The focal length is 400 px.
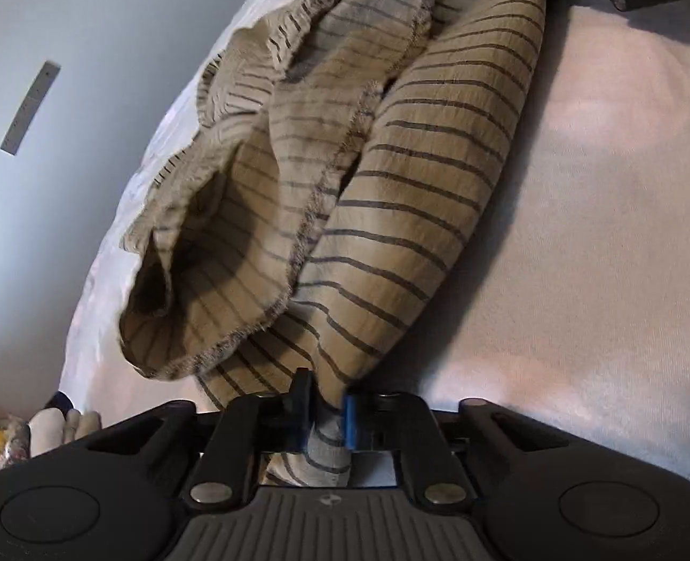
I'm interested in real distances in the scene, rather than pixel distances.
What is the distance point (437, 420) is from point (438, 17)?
192 mm

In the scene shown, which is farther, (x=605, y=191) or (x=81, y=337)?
(x=81, y=337)

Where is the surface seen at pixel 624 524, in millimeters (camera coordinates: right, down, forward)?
(46, 39, 43)

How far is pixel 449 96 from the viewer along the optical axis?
0.127 m

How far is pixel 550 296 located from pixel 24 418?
7.210 feet

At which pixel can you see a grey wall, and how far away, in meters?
(7, 192), 1.186 meters

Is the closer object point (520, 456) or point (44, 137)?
point (520, 456)

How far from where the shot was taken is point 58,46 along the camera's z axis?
1110 millimetres

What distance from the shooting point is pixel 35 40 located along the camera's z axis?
103.8 cm

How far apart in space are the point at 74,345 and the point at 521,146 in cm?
94.3

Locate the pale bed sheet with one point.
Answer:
(620, 192)

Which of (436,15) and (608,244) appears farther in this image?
(436,15)

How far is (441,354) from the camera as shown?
130 mm

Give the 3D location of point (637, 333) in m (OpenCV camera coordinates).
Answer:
(0.078, 0.014, 0.084)

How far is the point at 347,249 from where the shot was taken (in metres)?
0.134

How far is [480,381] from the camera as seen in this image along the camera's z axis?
0.115 metres

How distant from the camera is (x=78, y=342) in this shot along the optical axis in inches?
28.07

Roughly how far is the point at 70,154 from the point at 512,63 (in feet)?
5.683

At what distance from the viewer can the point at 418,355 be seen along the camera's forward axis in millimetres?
136
